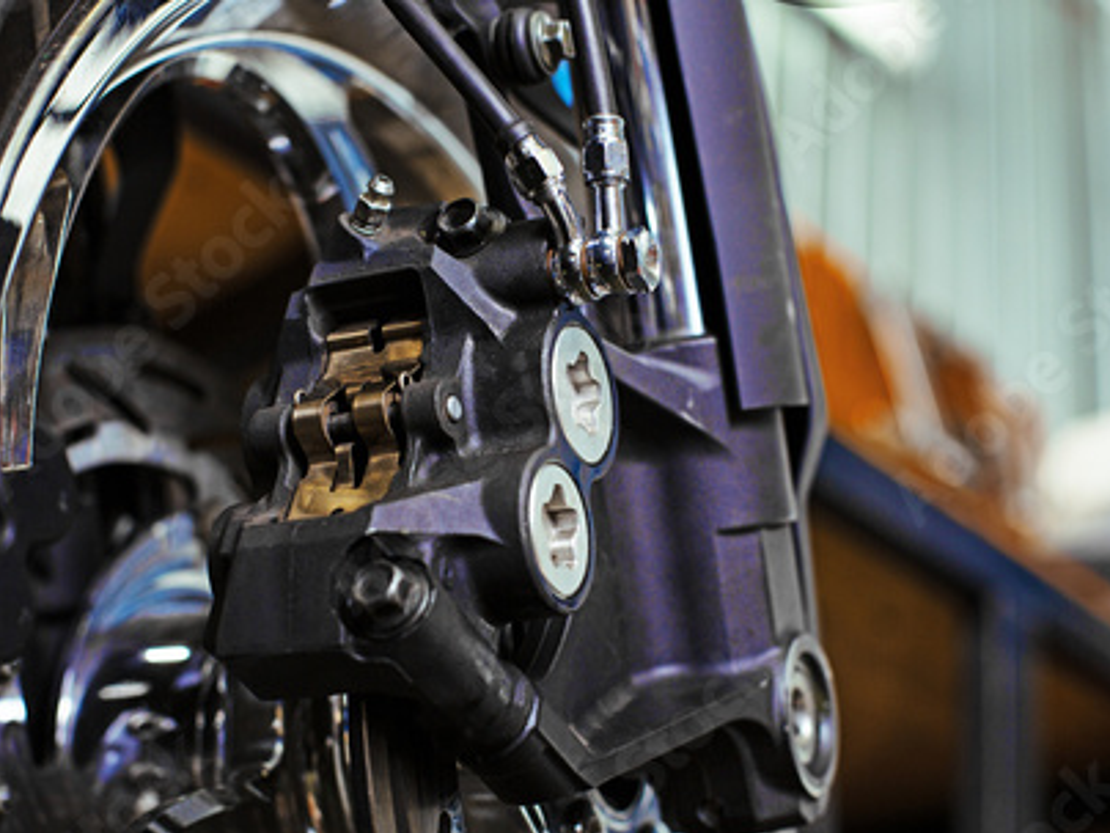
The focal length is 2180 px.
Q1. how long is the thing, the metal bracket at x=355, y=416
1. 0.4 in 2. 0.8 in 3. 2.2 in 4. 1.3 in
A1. 3.

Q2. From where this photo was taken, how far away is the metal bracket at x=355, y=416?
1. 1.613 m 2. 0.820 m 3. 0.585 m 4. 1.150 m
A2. 3.

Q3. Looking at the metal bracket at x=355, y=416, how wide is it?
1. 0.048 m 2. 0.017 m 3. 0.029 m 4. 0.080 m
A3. 3.

